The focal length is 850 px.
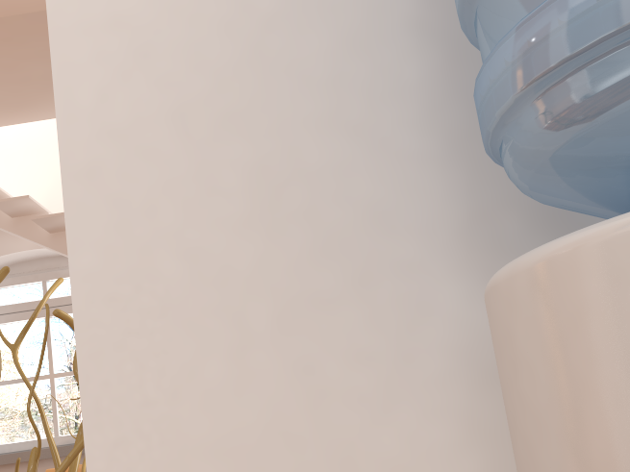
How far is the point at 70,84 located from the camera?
0.85m

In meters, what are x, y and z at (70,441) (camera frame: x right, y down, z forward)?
(-2.14, 1.80, 7.35)

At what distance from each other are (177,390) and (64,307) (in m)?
7.19

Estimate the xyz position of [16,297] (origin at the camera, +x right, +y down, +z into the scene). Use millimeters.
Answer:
(-3355, 693, 9453)

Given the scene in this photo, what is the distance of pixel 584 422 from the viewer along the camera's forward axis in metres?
0.44

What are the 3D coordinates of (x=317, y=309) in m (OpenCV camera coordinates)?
(0.00, 0.07, 0.79)

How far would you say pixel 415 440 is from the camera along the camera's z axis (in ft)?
2.51

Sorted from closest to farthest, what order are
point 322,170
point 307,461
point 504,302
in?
point 504,302 < point 307,461 < point 322,170

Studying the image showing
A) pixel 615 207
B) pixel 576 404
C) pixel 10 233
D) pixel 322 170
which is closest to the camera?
pixel 576 404

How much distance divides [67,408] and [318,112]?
8.98 metres

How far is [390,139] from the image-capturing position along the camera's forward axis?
0.83 m

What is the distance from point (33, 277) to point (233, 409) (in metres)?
7.36

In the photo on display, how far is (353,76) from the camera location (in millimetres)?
845

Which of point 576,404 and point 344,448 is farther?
point 344,448

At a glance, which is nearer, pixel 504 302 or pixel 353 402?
pixel 504 302

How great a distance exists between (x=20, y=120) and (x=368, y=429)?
6.08 m

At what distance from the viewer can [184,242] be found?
2.66 ft

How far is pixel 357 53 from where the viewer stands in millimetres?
851

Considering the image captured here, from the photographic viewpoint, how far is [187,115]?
840mm

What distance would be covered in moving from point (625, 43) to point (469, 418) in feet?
1.36

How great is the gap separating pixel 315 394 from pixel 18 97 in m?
5.67

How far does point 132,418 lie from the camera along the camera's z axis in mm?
775

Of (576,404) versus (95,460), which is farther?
(95,460)
